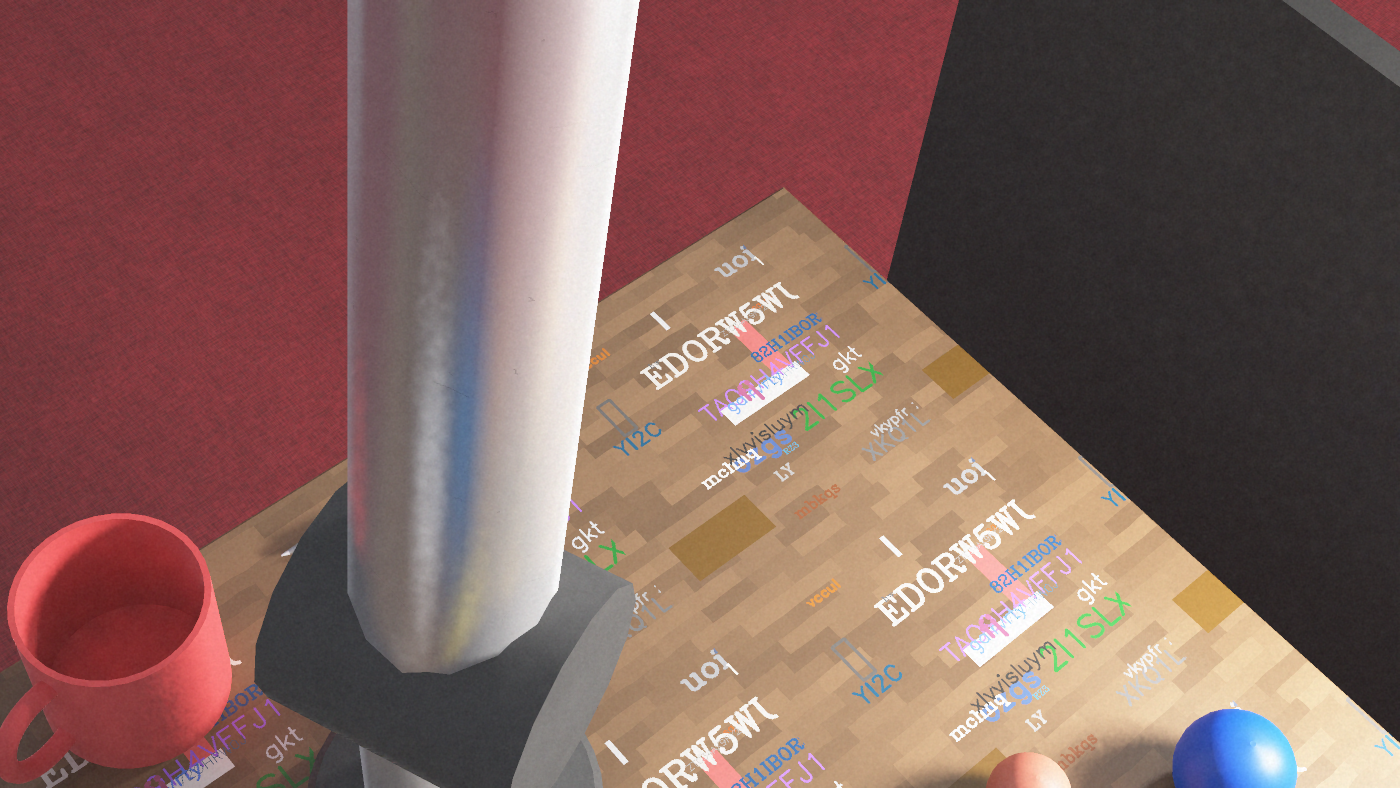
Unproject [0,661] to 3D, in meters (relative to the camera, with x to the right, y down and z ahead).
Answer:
(-0.585, 0.224, 1.648)

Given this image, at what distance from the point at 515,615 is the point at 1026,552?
400 mm

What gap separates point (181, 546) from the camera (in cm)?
89.3

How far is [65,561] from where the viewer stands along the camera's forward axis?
0.90 meters

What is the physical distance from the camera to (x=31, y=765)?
873mm

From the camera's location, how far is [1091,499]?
40.99 inches

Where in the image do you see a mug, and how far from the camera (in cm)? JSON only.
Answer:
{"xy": [111, 629], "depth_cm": 94.5}

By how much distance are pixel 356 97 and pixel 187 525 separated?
1.27 meters

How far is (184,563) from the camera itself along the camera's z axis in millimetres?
906

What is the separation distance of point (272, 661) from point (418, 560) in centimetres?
10.5

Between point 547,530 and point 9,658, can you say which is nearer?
point 547,530

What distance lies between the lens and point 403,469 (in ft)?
2.05

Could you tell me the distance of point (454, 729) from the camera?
709mm

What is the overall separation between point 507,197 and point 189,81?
1605mm

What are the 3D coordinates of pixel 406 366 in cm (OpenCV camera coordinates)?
(-8.8, -0.8, 58.9)

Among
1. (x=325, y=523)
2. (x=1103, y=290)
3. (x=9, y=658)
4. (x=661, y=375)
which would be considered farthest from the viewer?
(x=9, y=658)

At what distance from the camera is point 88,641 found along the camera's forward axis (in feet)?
3.09
